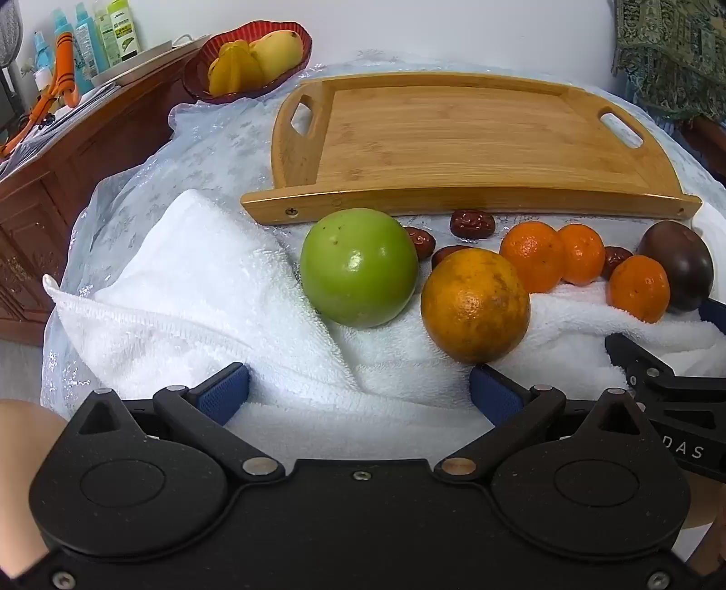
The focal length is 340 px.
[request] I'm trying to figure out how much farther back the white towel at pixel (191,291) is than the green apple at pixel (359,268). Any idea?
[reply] 2.6 centimetres.
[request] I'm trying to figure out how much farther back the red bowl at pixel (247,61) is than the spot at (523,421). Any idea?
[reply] 30.3 centimetres.
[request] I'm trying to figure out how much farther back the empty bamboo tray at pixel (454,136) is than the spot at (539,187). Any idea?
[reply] 7.8 centimetres.
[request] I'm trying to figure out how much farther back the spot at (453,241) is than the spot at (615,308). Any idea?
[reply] 5.1 centimetres.
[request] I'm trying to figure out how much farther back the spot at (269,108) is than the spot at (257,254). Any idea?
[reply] 20.5 centimetres.
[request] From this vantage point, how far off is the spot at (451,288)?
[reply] 13.8 centimetres.
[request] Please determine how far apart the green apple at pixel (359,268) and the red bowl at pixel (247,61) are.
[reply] 41.3 centimetres.
